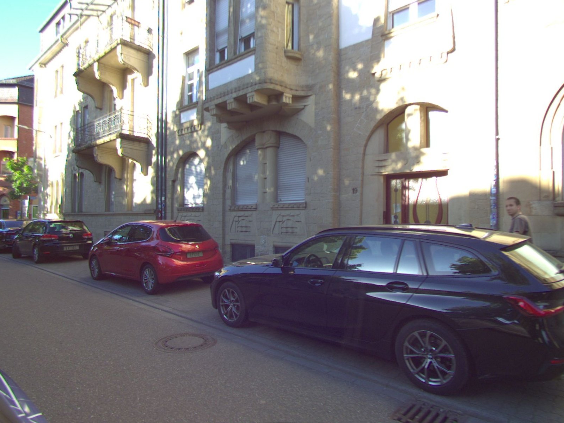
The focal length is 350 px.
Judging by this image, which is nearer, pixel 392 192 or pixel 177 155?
pixel 392 192

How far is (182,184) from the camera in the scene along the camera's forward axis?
1330 cm

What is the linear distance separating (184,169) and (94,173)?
20.8 ft

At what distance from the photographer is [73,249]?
39.5 feet

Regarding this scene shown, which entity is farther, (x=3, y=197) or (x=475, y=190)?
(x=3, y=197)

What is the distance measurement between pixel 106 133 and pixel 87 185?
3.25 m

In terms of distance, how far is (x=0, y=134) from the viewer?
121ft

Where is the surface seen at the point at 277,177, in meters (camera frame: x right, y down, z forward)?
(-0.13, -0.92, 9.65)

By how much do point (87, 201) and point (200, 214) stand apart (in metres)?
9.17

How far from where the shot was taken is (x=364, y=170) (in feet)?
26.4

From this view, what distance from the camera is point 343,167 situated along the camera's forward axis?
831cm

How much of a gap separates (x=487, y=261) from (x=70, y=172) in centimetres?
2169

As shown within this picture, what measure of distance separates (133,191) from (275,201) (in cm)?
843

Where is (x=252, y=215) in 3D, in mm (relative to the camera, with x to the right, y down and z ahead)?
(-845, 118, 10090)

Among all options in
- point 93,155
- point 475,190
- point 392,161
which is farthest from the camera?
point 93,155

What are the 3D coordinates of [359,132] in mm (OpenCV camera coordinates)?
(1785, -1759, 8053)

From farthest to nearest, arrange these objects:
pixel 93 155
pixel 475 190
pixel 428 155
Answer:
pixel 93 155
pixel 428 155
pixel 475 190

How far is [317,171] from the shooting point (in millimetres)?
8450

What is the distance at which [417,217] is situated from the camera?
24.9 feet

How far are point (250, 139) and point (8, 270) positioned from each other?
26.5 ft

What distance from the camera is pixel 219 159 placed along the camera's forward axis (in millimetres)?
10942

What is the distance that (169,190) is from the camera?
13.5 m

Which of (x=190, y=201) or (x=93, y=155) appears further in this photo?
(x=93, y=155)
